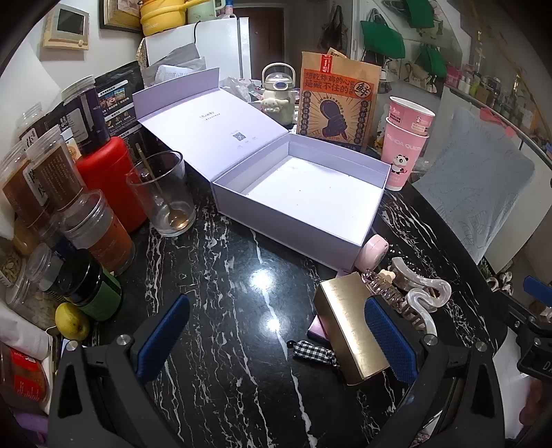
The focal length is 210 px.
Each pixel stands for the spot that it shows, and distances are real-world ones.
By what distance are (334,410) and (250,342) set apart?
11.7cm

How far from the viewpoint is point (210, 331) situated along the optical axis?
21.0 cm

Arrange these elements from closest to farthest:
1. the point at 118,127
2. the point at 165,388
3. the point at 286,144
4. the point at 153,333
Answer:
the point at 153,333, the point at 165,388, the point at 118,127, the point at 286,144

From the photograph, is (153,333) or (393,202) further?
(393,202)

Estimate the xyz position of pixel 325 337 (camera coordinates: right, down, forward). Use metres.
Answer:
(0.050, 0.105, 0.191)

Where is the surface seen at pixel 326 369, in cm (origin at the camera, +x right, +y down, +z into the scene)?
(5.3, 14.0, 18.1)

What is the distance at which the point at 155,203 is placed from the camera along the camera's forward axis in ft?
0.796

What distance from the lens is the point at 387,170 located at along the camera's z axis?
1.109 ft

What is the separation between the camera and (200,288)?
0.246 m

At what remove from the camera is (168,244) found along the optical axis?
29.2 cm

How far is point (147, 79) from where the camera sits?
1.425 feet

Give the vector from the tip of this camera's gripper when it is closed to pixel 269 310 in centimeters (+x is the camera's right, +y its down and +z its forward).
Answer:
(-0.6, 5.2, 9.7)

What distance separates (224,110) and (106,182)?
26.9cm

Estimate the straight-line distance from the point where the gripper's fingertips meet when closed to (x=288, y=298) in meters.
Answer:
0.115

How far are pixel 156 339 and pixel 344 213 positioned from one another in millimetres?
310

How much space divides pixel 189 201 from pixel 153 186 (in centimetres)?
7.3

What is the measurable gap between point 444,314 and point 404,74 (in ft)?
8.129

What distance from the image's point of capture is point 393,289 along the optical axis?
0.185 meters

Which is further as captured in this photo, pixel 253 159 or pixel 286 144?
pixel 286 144

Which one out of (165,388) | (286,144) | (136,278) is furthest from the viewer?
(286,144)

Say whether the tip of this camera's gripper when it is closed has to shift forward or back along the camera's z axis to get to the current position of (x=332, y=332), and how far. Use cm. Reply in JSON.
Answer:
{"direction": "forward", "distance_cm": 4.3}

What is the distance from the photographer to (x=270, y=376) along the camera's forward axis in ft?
0.585

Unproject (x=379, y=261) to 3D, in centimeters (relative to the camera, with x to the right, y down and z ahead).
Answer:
(12.9, 3.4, 23.9)

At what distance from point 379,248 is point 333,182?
0.194 meters

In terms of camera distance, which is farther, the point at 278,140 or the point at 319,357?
the point at 278,140

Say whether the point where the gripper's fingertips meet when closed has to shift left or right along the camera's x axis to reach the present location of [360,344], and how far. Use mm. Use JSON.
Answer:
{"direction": "right", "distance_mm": 69}

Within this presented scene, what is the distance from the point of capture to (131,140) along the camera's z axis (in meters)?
0.309
